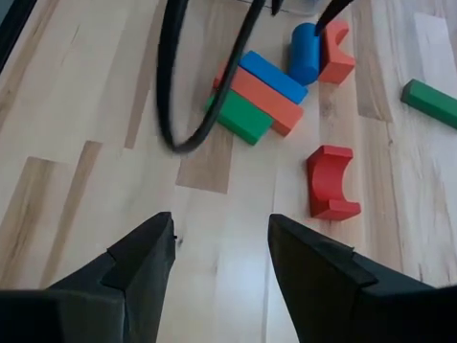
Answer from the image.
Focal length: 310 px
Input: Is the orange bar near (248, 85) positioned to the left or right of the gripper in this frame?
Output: With the gripper as reference, the orange bar near (248, 85) sits to the right.
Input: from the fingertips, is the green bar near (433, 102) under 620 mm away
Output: Yes
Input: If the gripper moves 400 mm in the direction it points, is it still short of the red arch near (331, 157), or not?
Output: No
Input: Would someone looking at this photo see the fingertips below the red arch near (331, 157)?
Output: Yes.
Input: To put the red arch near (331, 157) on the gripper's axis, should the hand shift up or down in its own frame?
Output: To aim directly at the red arch near (331, 157), the end effector must shift, in its own frame, down.
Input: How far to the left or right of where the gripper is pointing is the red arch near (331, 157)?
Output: The left/right displacement of the red arch near (331, 157) relative to the tool tip is 11 cm right.
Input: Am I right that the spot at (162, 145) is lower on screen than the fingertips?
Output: No.
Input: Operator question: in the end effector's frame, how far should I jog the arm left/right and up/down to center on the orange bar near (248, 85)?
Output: The in-plane displacement from the gripper axis to the orange bar near (248, 85) amounts to 4 cm right and 3 cm up.
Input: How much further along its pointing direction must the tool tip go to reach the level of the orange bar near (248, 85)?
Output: In the gripper's forward direction, the gap from the tips to the orange bar near (248, 85) measures 22 cm.
